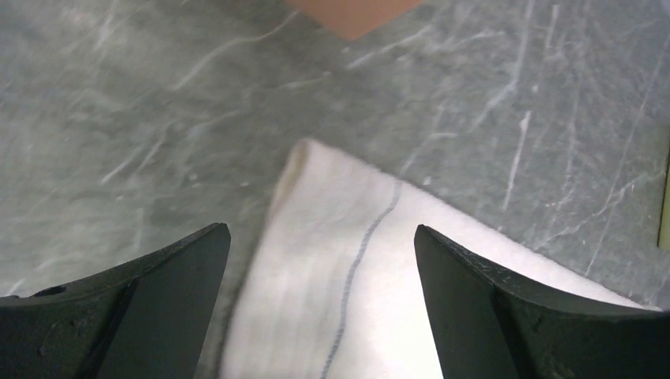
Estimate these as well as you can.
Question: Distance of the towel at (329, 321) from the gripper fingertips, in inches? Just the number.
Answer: 4

